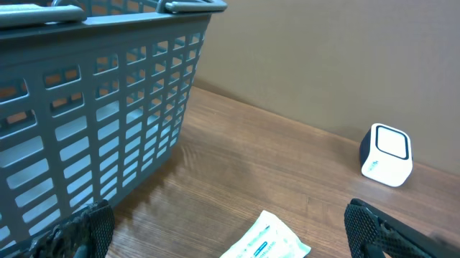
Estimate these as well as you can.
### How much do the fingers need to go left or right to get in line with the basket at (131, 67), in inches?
3.6 left

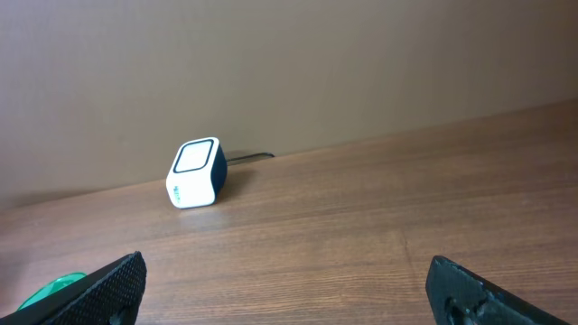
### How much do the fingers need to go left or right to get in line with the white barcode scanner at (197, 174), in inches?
6.2 left

